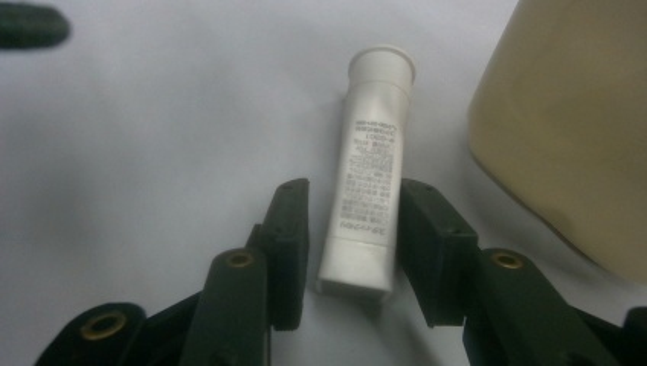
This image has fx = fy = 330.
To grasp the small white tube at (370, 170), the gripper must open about 1.9 centimeters.
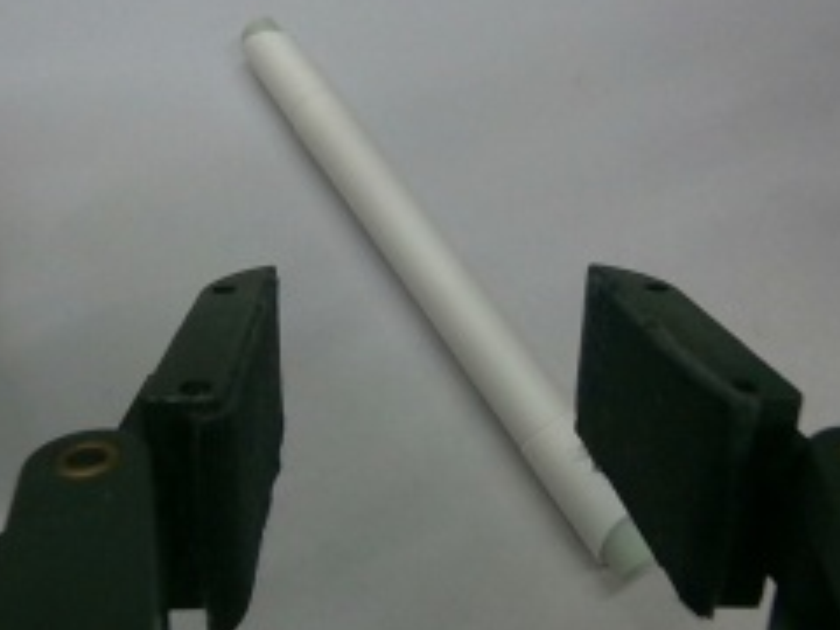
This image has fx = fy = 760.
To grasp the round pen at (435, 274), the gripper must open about 1.2 centimeters.
